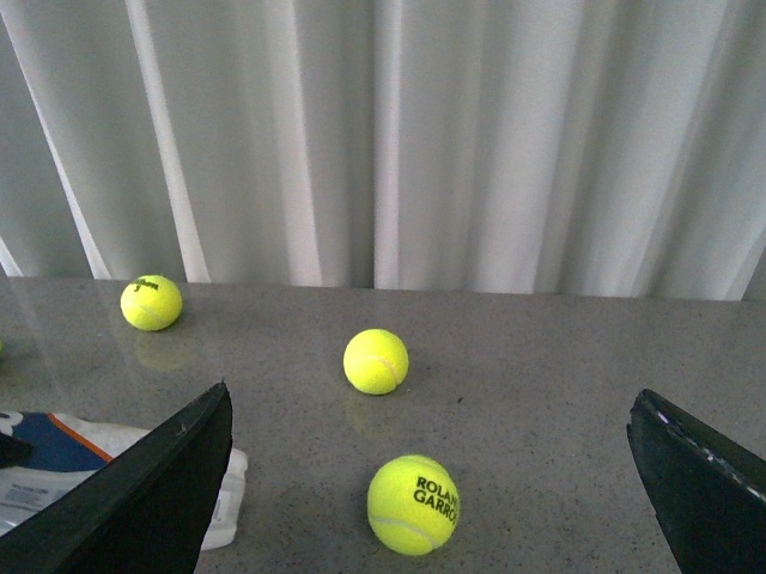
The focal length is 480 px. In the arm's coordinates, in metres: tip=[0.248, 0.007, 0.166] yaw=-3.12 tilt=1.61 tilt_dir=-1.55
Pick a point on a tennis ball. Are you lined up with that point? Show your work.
Tennis ball: pixel (413, 501)
Spot straight below the gripper: below the picture
Error right in the picture: about 0.006 m
Error up in the picture: about 0.147 m
Picture right, in the arm's axes = (cos(yaw), sin(yaw)) = (cos(-3.12), sin(-3.12)) = (-1.000, -0.022)
Picture up, in the arm's axes = (-sin(yaw), cos(yaw)) = (0.022, -1.000)
Move = error right * picture right + error up * picture up = 0.006 * (-1.000, -0.022) + 0.147 * (0.022, -1.000) = (-0.003, -0.147) m
Target = tip + move = (0.248, 0.007) + (-0.003, -0.147) = (0.245, -0.140) m
Distance to move = sqrt((-0.003)^2 + (-0.147)^2) = 0.147 m
Lined up (within 0.02 m)? 0.147 >= 0.02, so no
